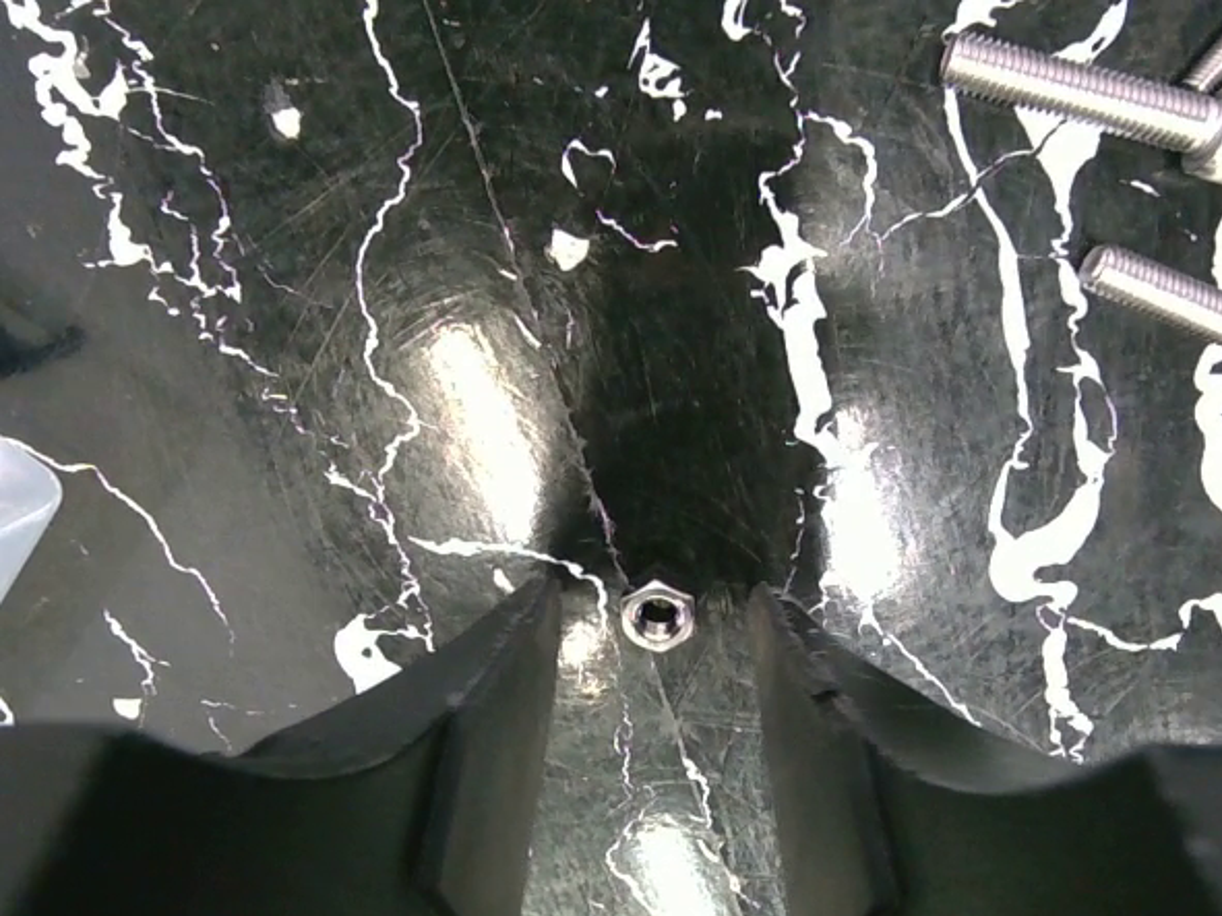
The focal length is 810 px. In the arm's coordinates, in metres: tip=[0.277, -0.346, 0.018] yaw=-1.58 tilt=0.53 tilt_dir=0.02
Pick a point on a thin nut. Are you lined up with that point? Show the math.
Thin nut: pixel (654, 617)
Going straight down, the gripper lands at: (655, 594)
Offset right in the picture ≈ 0.000 m
Offset up in the picture ≈ -0.005 m
Picture right, in the arm's axes = (cos(yaw), sin(yaw)) = (cos(-1.58), sin(-1.58)) = (-0.009, -1.000)
Picture up, in the arm's axes = (-sin(yaw), cos(yaw)) = (1.000, -0.009)
Move = offset right · picture right + offset up · picture up = 0.000 · (-0.009, -1.000) + (-0.005) · (1.000, -0.009) = (-0.005, 0.000) m
Target = tip + move = (0.277, -0.346) + (-0.005, 0.000) = (0.272, -0.346) m
Distance to move = √((-0.005)² + 0.000²) = 0.005 m
Lined up (within 0.02 m)? 0.005 < 0.02, so yes
